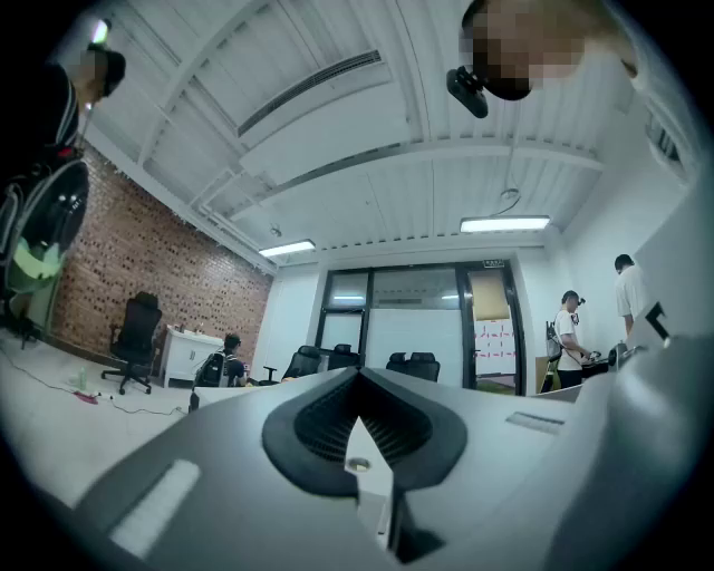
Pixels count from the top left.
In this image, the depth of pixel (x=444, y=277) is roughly 109.9 in.
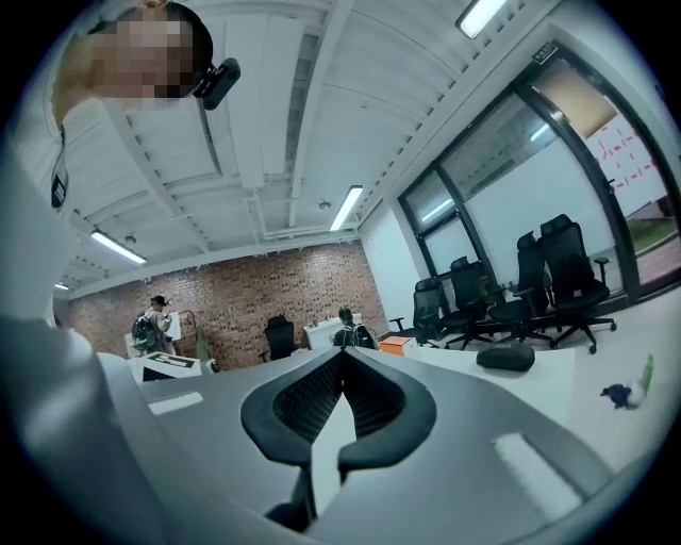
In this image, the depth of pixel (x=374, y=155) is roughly 82.9 in.
